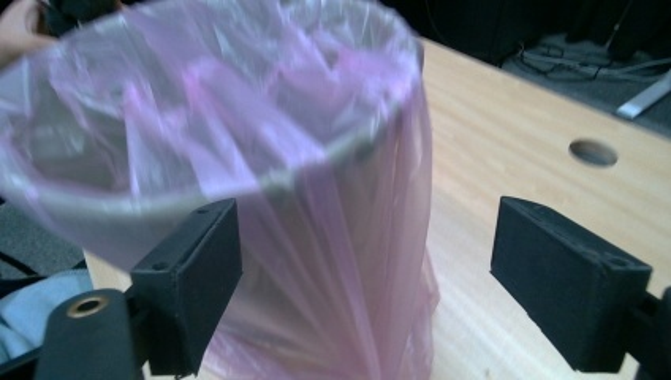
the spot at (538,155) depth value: 0.401 meters
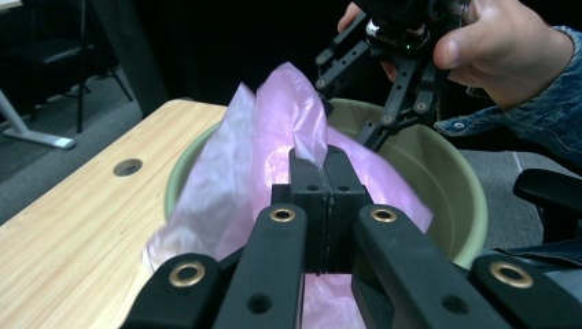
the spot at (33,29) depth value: 1.867 meters
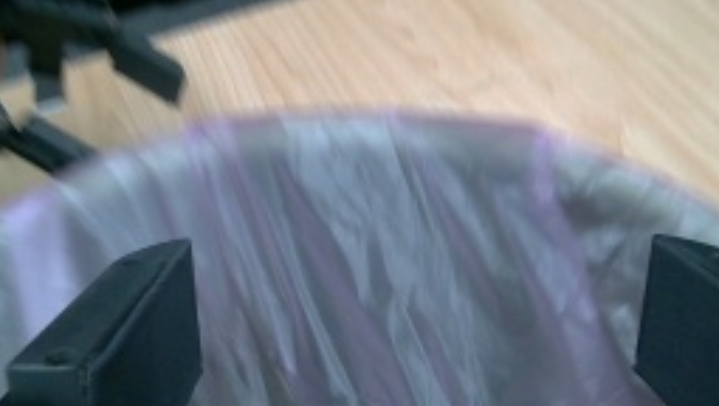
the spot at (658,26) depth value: 0.459 meters
